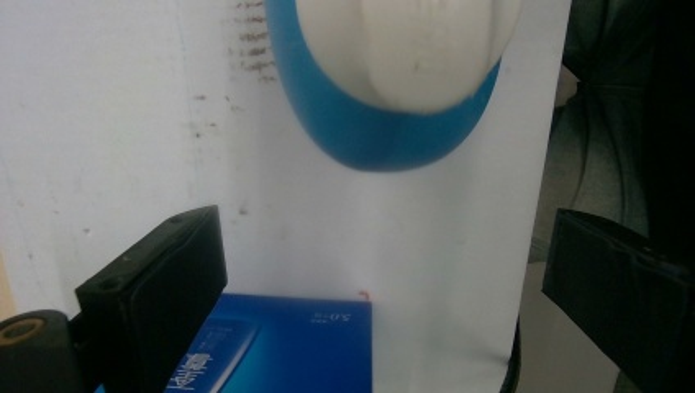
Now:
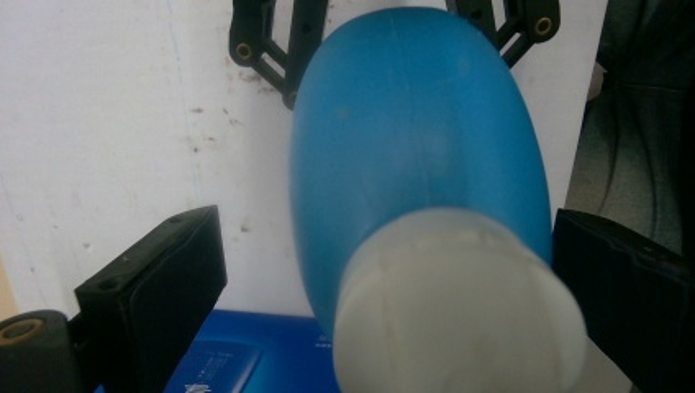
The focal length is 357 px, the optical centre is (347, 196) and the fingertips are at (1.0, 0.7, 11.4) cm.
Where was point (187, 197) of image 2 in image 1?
[188, 181]
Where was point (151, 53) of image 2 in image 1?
[158, 43]
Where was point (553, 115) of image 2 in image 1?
[526, 101]
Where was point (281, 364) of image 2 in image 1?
[278, 337]
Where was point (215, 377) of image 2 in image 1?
[216, 348]
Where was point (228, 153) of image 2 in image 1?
[229, 138]
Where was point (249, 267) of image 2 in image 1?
[248, 250]
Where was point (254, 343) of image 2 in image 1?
[252, 319]
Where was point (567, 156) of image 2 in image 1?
[540, 145]
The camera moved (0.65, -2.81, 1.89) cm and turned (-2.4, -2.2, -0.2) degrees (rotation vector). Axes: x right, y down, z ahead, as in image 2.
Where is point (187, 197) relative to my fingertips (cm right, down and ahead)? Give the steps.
Match in image 1: (188, 181)
Lens distortion: small
With the camera's turn undone = (188, 181) rotated by (2.4, 2.2, 0.2) degrees = (204, 166)
Parallax in y = 166 − 197 = -31 px
Pixels from centre = 166 − 196 = -30 px
Depth = (focal length × move down − pixels from centre × move ahead) ÷ parallax = (357 × (-2.81) − (-30) × 1.89) ÷ (-31) = (-1003.17 − (-56.7)) ÷ (-31) = -946.47 ÷ (-31) = 30.5 cm
Right of the camera = (x − centre x) × depth ÷ focal length = (187 − 347) × 30.5 ÷ 357 = -13.7 cm
Down from the camera = (y − centre y) × depth ÷ focal length = (197 − 196) × 30.5 ÷ 357 = 0.1 cm
From the fingertips = (right, down, depth) − fingertips = (-13.7, 0.1, 30.5) − (1.0, 0.7, 11.4) = (-14.7, -0.6, 19.1) cm
Between the fingers? no
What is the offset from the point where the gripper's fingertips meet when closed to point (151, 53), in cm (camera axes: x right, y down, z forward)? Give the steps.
Match in image 1: (158, 43)
Lens distortion: small
With the camera's turn undone = (158, 43) rotated by (2.4, 2.2, 0.2) degrees = (172, 28)
Parallax in y = 28 − 53 = -25 px
Pixels from centre = 28 − 196 = -168 px
Depth = (focal length × move down − pixels from centre × move ahead) ÷ parallax = (357 × (-2.81) − (-168) × 1.89) ÷ (-25) = (-1003.17 − (-317.52)) ÷ (-25) = -685.65 ÷ (-25) = 27.4 cm
Right of the camera ≈ -15.3 cm
Down from the camera ≈ -11.1 cm
From the fingertips = (right, down, depth) − fingertips = (-15.3, -11.1, 27.4) − (1.0, 0.7, 11.4) = (-16.3, -11.8, 16.0) cm
Between the fingers? no
